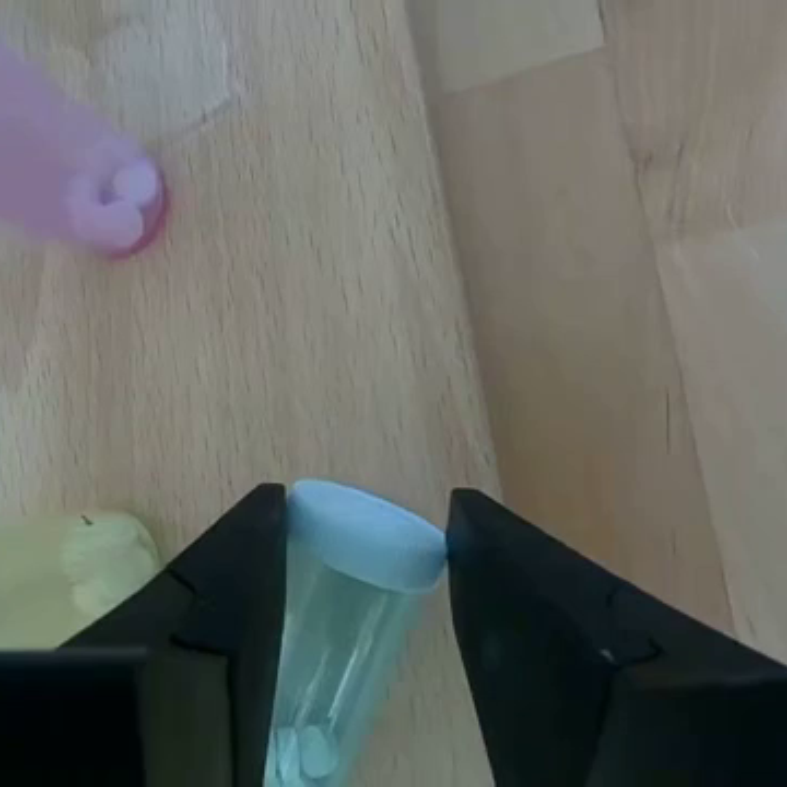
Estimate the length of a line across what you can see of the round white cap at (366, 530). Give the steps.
Actual size ≈ 1.3 cm
Endpoints: (348, 573), (380, 498)
Size in the image = sqrt((380 - 348)^2 + (573 - 498)^2) = 82 px
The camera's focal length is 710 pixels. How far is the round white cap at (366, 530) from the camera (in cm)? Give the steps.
Distance from the camera = focal length * actual size / size in the image = 710 * 1.3 / 82 = 11.3 cm
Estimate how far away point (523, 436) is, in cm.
16.1
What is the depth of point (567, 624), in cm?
6.4
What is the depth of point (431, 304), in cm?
12.4
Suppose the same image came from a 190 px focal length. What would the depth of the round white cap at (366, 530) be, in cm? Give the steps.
Distance from the camera = focal length * actual size / size in the image = 190 * 1.3 / 82 = 3.0 cm
